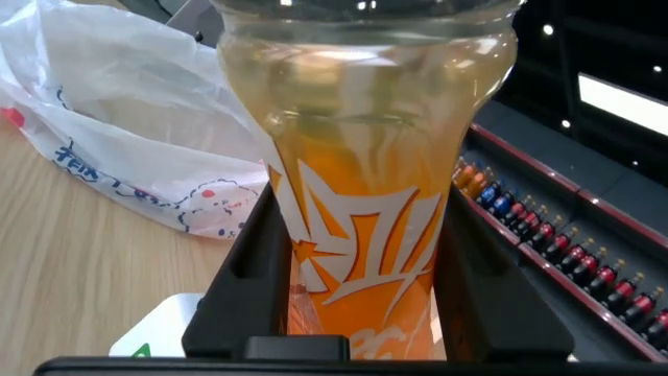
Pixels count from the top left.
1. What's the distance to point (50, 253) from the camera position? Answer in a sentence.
It's about 23.6 centimetres away.
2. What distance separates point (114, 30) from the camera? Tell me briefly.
Close to 37.0 centimetres.
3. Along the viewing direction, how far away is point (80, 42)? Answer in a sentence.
I'd say 35.0 centimetres.
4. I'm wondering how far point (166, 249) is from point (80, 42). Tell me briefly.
Best guess: 23.5 centimetres.
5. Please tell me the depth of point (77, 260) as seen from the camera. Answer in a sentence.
I'd estimate 24.8 centimetres.
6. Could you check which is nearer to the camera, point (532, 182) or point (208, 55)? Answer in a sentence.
Point (208, 55) sits closer.
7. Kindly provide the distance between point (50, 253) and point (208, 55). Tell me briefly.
Approximately 28.1 centimetres.
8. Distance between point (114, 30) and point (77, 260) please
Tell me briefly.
Estimated: 26.2 centimetres.
